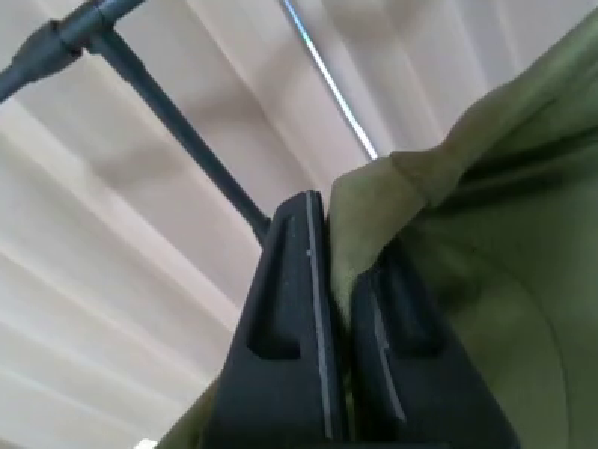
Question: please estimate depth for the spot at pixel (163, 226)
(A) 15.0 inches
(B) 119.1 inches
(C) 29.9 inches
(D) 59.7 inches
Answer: (C) 29.9 inches

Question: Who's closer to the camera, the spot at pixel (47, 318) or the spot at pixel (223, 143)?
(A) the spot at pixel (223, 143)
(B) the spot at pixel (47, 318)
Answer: (A) the spot at pixel (223, 143)

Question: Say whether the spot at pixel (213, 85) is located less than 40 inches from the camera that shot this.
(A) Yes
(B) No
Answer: (A) Yes

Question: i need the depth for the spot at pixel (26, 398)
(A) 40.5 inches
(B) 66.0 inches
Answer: (A) 40.5 inches

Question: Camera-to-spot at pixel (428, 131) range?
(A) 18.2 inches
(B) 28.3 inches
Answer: (B) 28.3 inches

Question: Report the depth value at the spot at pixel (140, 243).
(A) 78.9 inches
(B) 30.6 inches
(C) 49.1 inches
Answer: (B) 30.6 inches

